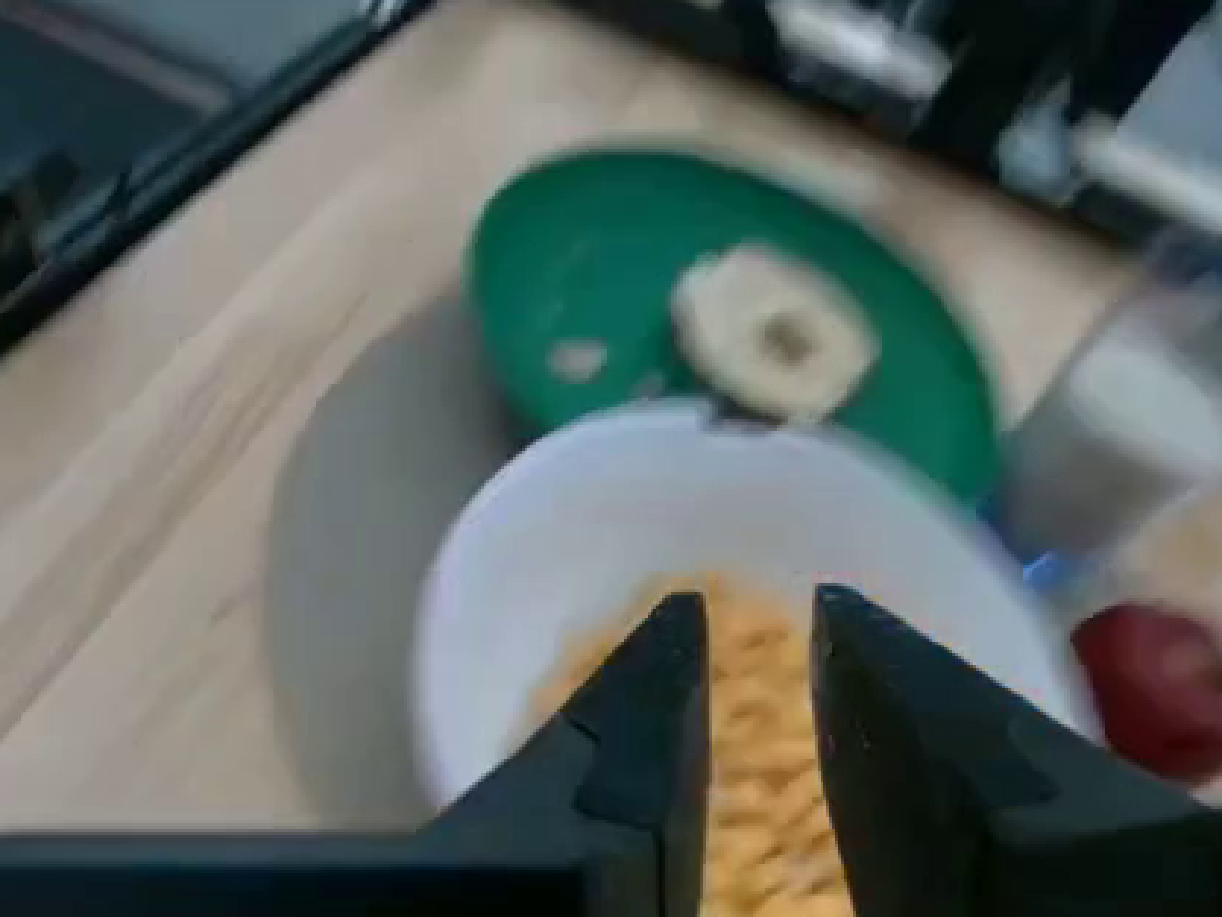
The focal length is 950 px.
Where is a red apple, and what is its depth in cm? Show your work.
Pixel: (1170, 689)
Edges: (1143, 605), (1206, 781)
Apparent span = sqrt((1206 - 1143)**2 + (781 - 605)**2) = 187 px
Physical span ~ 6.1 cm
Depth = focal length * physical span / apparent span = 950 * 6.1 / 187 = 31.0 cm
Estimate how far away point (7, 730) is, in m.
0.274
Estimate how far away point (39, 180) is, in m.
0.353
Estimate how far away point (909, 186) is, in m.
0.659
